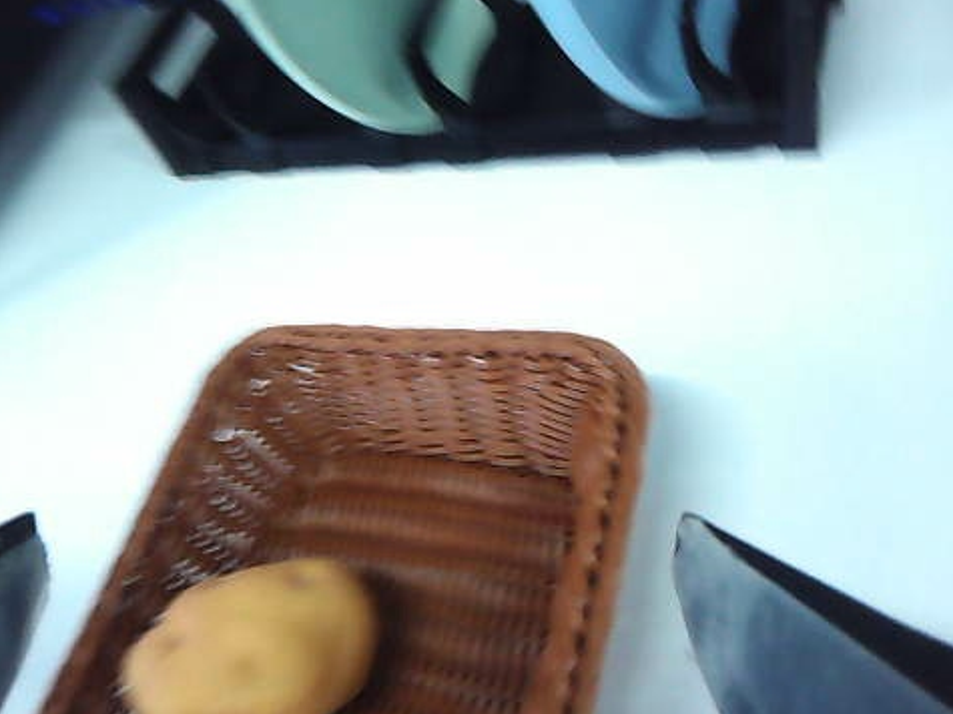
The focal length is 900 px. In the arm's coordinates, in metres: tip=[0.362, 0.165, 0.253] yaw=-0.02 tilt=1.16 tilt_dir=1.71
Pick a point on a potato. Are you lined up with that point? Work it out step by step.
Potato: pixel (251, 658)
Going straight down, the gripper lands: below the picture
Offset right in the picture: about 0.001 m
Offset up in the picture: about -0.034 m, ignoring height (the point only appears above the landing spot because of the viewpoint)
Picture right, in the arm's axes = (cos(yaw), sin(yaw)) = (cos(-0.02), sin(-0.02)) = (1.000, -0.020)
Picture up, in the arm's axes = (-sin(yaw), cos(yaw)) = (0.020, 1.000)
Move = offset right * picture right + offset up * picture up = 0.001 * (1.000, -0.020) + (-0.034) * (0.020, 1.000) = (0.000, -0.034) m
New position = tip + move = (0.362, 0.165) + (0.000, -0.034) = (0.362, 0.131) m
Length of the move = sqrt(0.000^2 + (-0.034)^2) = 0.034 m
Lined up (within 0.02 m)? 0.034 >= 0.02, so no
